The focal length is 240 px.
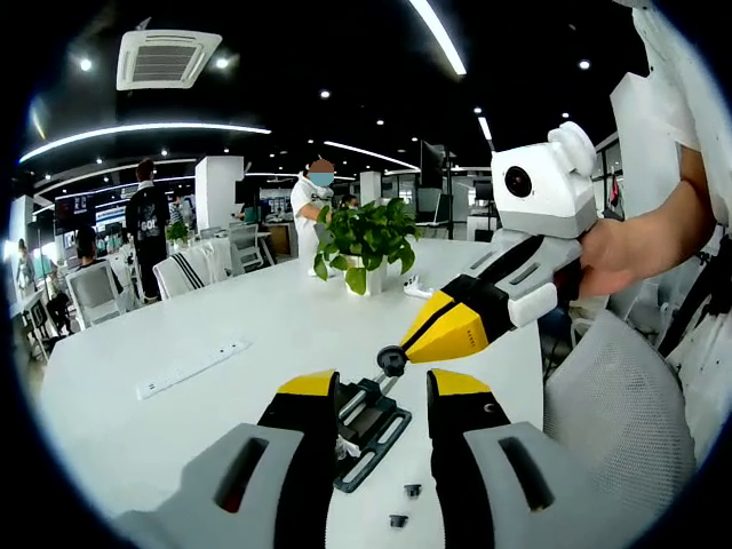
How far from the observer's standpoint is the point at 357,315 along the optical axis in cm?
63.6

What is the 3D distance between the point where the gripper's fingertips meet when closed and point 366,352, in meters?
0.37

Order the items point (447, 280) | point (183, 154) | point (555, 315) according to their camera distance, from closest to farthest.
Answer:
1. point (447, 280)
2. point (555, 315)
3. point (183, 154)

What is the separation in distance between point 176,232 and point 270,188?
349.7cm

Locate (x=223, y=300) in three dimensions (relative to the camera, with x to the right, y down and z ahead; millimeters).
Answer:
(-548, 111, 735)

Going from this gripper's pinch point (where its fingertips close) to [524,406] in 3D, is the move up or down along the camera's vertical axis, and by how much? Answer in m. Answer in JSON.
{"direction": "down", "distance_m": 0.153}

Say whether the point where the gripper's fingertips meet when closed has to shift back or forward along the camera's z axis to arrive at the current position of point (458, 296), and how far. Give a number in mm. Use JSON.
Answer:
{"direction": "forward", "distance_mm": 36}

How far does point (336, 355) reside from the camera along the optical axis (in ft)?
1.50

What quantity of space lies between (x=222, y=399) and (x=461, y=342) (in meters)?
0.40

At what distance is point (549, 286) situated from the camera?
0.12 meters

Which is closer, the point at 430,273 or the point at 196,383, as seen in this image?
the point at 196,383

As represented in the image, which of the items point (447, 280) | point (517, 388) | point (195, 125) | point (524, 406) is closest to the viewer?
point (524, 406)

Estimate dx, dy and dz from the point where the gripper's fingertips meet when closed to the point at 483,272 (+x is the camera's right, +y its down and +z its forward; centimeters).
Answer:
(7.2, -5.6, 4.4)

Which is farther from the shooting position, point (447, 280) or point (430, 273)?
point (430, 273)

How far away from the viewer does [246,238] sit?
2680 millimetres

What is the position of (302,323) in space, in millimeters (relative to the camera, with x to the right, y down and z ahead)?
(-192, 139, 592)

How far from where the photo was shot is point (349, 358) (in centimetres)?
44.7

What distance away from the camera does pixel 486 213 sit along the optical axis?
12.723 feet

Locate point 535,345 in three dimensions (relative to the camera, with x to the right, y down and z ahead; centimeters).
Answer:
(34.5, 16.7, 42.2)

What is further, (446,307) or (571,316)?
(571,316)

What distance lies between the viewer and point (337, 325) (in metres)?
0.58

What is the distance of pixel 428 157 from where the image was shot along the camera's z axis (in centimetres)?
166.4

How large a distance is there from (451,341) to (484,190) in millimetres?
4266

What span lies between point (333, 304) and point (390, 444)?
1.630 feet

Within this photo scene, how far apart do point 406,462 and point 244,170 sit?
6.14 m

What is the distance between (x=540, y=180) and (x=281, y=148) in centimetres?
558.3

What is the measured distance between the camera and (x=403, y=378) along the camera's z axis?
38.5cm
